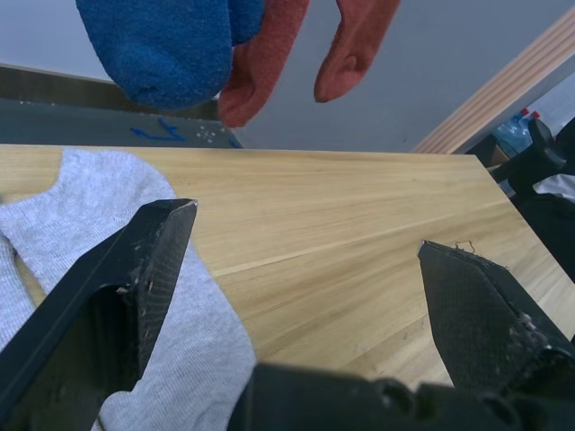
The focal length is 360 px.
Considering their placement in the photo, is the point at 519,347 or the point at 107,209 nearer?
the point at 519,347

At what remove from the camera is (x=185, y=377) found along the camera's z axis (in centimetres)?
18.8

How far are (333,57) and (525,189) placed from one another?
0.877 m

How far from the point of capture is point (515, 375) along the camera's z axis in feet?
0.216

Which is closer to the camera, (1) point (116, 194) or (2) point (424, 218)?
(1) point (116, 194)

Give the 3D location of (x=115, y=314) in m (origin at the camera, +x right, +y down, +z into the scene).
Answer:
(-0.030, 0.018, 0.064)

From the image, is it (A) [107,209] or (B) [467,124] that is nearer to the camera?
(A) [107,209]

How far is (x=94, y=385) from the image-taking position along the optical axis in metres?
0.064

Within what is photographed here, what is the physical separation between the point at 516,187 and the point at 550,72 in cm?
57.2

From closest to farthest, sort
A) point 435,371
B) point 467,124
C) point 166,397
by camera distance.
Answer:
point 166,397 < point 435,371 < point 467,124

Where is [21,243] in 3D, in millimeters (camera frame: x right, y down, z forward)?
(-125, 12, 168)

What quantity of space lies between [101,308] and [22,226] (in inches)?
5.69

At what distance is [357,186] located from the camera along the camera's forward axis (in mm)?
392

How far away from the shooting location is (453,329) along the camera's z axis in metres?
0.087

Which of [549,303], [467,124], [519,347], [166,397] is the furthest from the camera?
[467,124]

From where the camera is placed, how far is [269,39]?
202 mm

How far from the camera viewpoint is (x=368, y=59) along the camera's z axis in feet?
1.025

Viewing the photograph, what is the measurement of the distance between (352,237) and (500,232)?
26.0cm

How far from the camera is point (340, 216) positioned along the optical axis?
346 millimetres

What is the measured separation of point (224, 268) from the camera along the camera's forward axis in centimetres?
25.5

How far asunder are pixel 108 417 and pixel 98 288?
138mm

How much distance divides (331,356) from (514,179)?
0.944 m

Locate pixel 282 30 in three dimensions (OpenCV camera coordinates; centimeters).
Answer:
(0.0, -10.6, 19.9)
